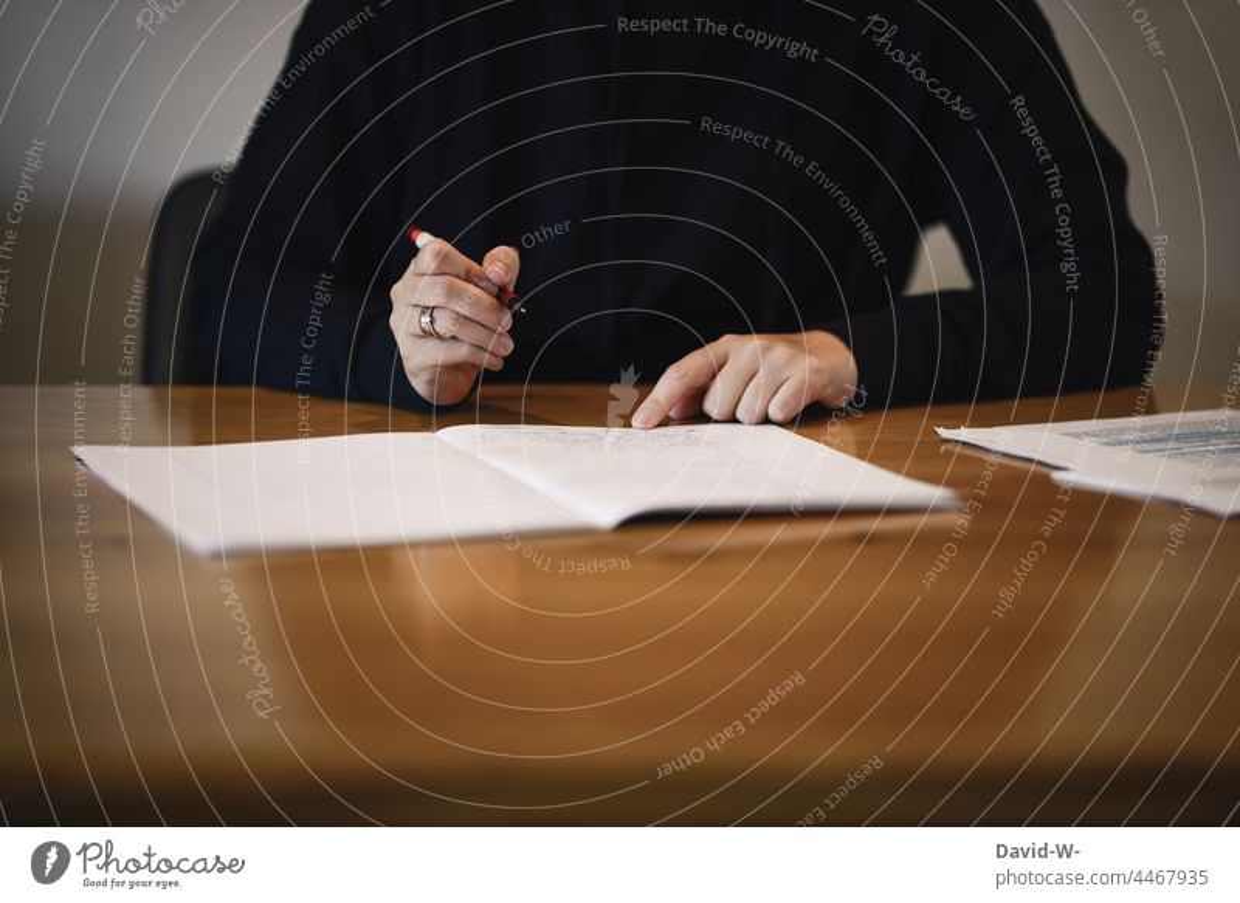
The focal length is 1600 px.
camera-to-open notebook at column 489, row 480 distance (cm):
75.8
nearest to cam (the red pen at column 504, row 293|the spot at column 1096, row 716):
spot at column 1096, row 716
depth order the notebook page at column 690, row 470 vs the spot at column 778, row 713 - farther:
notebook page at column 690, row 470
nearer item, the spot at column 1135, row 293 vs the spot at column 233, row 744:
spot at column 233, row 744
Euclidean distance the spot at column 1135, row 293 to the red pen at column 504, row 293 (cm):
51.2
dist the spot at column 1096, row 716 to the open notebook at column 489, row 480 (cm):
30.6
